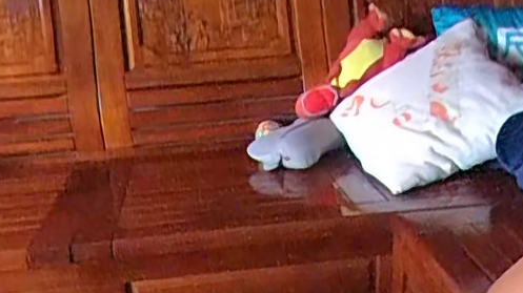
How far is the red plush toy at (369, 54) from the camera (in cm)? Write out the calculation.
Edges: (382, 11), (300, 118)
True size ≈ 32.3 cm
Apparent size = √((382 − 300)² + (118 − 11)²) = 135 px
Focal length ≈ 610 px
Depth = focal length × true size ÷ apparent size = 610 × 32.3 ÷ 135 = 145.9 cm
